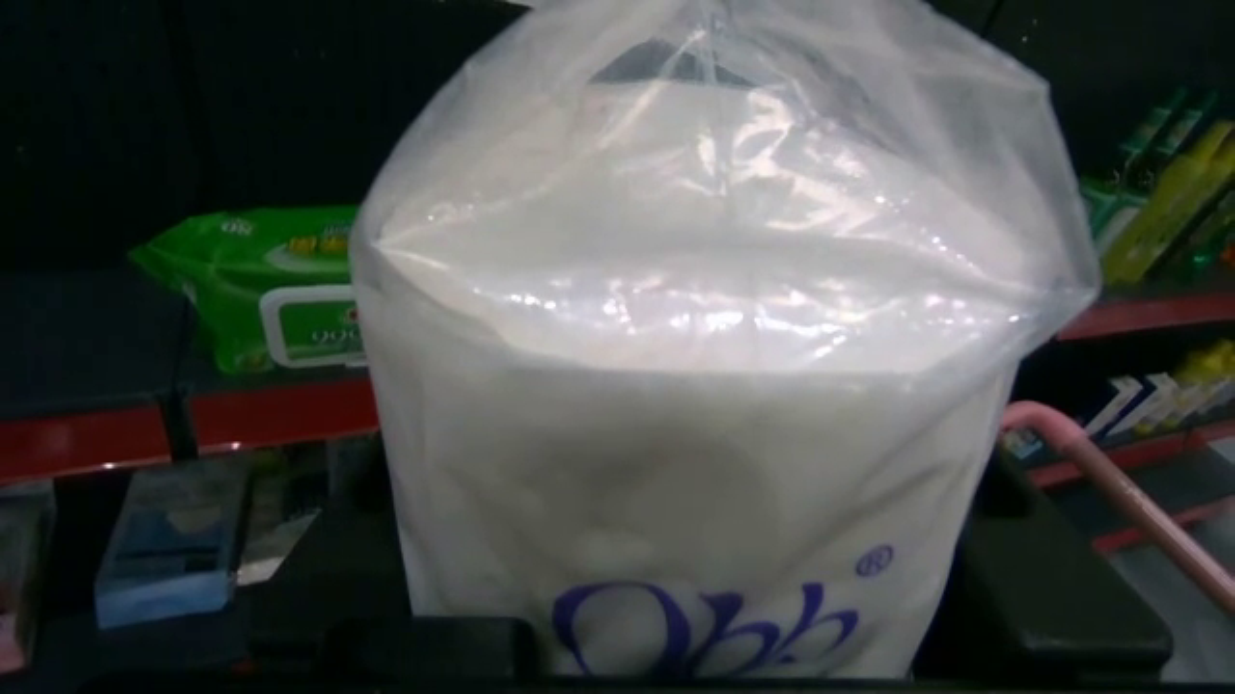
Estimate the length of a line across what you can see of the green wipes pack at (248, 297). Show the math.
True span ~ 9.7 cm
Edges: (242, 212), (254, 371)
Span in the image = sqrt((254 - 242)**2 + (371 - 212)**2) = 159 px
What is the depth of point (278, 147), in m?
0.574
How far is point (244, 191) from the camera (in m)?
0.587
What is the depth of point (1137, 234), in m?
0.713
